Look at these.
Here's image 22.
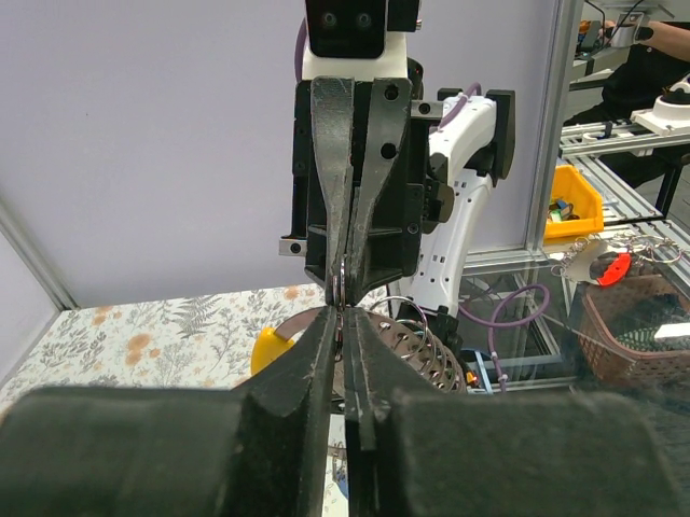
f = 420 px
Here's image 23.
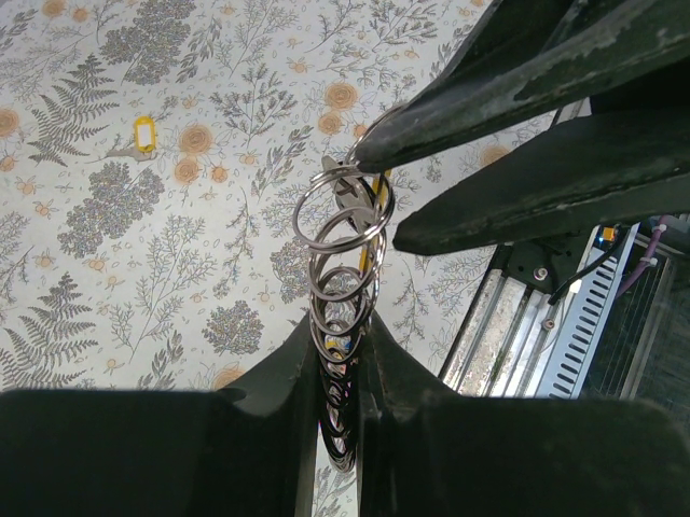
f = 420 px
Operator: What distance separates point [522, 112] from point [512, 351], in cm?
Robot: 40.7
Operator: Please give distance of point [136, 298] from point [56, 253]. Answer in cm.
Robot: 10.8
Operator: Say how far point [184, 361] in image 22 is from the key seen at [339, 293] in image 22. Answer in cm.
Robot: 66.7
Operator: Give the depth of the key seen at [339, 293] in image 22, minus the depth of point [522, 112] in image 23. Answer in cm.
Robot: 8.1
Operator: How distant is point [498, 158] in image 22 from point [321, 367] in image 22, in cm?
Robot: 51.6
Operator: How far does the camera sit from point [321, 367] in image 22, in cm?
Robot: 9.5
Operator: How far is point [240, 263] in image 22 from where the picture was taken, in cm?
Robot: 89.4
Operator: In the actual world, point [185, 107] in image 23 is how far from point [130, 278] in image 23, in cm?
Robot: 21.7
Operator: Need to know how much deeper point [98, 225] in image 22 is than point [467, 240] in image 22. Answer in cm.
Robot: 28.6
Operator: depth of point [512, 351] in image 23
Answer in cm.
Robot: 43.4
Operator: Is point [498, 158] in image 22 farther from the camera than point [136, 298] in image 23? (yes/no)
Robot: yes
